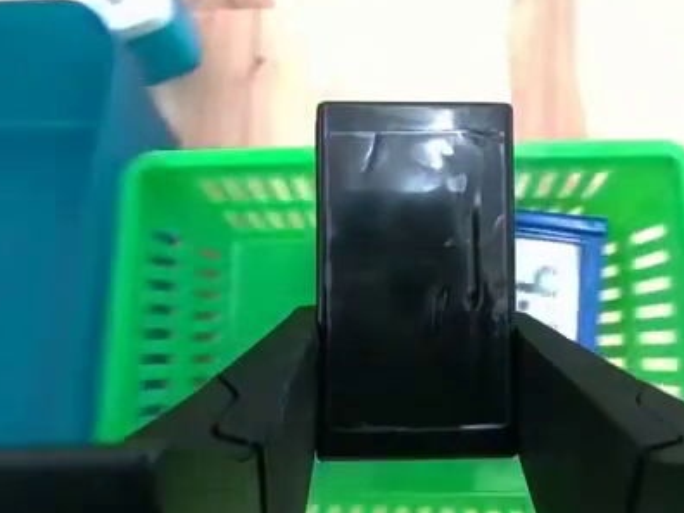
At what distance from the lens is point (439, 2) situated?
21.8 centimetres

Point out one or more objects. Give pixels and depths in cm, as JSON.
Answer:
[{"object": "black rectangular block", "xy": [415, 253], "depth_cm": 9.7}]

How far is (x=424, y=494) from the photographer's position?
18.0cm

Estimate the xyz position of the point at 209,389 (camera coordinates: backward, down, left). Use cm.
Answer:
(-7.4, 1.7, 1.7)

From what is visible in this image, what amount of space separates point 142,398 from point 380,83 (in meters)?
0.138

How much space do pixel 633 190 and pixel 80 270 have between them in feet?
0.481

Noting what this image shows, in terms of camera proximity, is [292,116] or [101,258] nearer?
[101,258]

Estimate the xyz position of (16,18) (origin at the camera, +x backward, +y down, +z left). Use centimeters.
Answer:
(-16.2, -6.9, 9.4)

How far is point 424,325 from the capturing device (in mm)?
96

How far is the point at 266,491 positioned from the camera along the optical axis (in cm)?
6.5

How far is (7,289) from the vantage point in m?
0.216

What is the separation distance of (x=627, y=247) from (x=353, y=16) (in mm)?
137

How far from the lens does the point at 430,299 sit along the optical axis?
0.315 feet

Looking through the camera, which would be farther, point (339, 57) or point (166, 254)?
point (339, 57)

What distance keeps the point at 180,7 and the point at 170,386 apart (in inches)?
5.37

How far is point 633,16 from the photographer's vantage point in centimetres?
20.7

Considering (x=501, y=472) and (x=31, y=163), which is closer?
(x=501, y=472)

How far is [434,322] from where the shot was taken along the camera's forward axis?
9.6 cm
